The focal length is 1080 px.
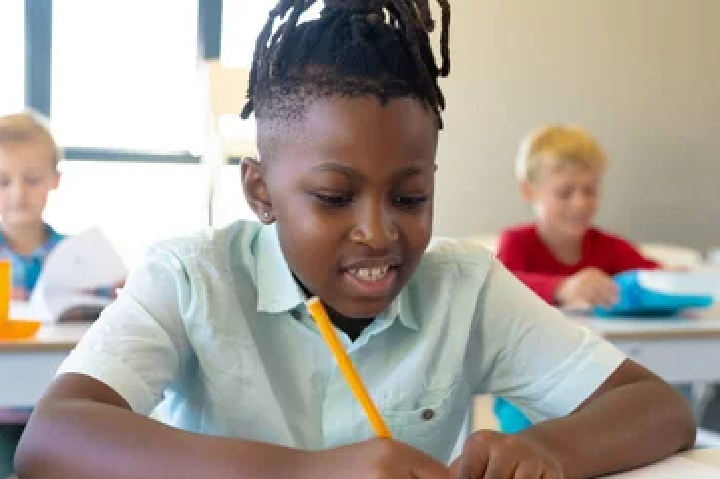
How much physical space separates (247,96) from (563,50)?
424 centimetres

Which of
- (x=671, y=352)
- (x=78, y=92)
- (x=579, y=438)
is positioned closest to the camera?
(x=579, y=438)

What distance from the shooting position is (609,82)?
16.9ft

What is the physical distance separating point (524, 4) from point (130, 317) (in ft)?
14.1

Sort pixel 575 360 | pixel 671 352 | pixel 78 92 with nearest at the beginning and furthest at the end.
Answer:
pixel 575 360 → pixel 671 352 → pixel 78 92

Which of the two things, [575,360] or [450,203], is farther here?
[450,203]

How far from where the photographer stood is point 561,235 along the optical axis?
104 inches

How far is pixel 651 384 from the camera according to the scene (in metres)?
0.98

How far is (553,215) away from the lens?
8.59 ft

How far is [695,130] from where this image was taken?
5.31 m

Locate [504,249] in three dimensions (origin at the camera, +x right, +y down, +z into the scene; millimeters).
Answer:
(346, 24, 2602)

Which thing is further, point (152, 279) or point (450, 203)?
point (450, 203)

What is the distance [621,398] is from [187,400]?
0.40 metres

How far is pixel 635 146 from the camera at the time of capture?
205 inches

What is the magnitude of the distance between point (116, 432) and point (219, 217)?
3732 millimetres

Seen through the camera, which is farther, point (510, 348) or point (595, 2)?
point (595, 2)

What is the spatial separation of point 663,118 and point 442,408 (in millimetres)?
4504

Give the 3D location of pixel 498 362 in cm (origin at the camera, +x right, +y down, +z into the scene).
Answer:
(14, 12, 108)

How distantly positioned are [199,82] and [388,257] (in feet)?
12.9

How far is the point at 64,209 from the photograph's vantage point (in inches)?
182

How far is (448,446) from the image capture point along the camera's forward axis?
108cm

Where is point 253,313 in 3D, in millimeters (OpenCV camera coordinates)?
(-99, 69, 1009)

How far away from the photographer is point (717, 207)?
5350mm
